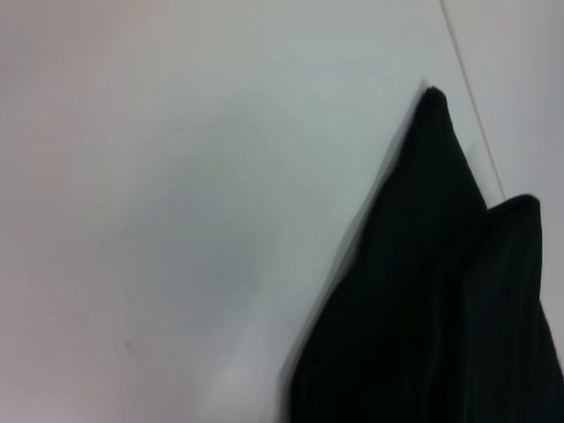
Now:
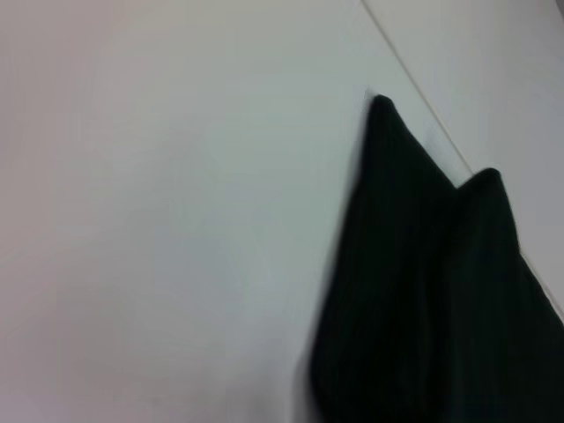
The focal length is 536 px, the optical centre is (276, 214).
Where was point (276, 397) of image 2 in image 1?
[251, 385]
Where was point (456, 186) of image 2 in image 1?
[488, 206]
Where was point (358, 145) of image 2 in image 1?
[398, 134]
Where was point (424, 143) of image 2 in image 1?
[465, 152]
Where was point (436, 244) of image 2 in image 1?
[457, 261]
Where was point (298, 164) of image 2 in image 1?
[332, 135]
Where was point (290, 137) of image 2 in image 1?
[330, 103]
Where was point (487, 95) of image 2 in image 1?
[536, 121]
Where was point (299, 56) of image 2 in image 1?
[359, 19]
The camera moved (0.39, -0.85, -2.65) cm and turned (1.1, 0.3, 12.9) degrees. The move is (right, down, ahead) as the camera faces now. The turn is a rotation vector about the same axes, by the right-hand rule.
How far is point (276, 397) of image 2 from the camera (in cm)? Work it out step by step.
In image 1: (251, 385)
Lens distortion: small
With the camera's turn undone = (251, 385) rotated by (-1.1, -0.3, -12.9) degrees = (288, 398)
Parallax in x = 288 - 276 = 12 px
Pixels from centre = 288 - 276 = 12 px
Depth = (focal length × move right - pixels from centre × move ahead) / parallax = (536 × 0.39 - 12 × (-2.65)) / 12 = (209.04 - (-31.8)) / 12 = 240.84 / 12 = 20.1 cm
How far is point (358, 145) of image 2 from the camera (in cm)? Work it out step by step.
In image 1: (398, 134)
Lens distortion: small
With the camera's turn undone = (398, 134) rotated by (-1.1, -0.3, -12.9) degrees = (375, 120)
Parallax in y = 120 - 145 = -25 px
Pixels from centre = 120 - 214 = -94 px
Depth = (focal length × move down - pixels from centre × move ahead) / parallax = (536 × (-0.85) - (-94) × (-2.65)) / (-25) = (-455.6 - 249.1) / (-25) = -704.7 / (-25) = 28.2 cm
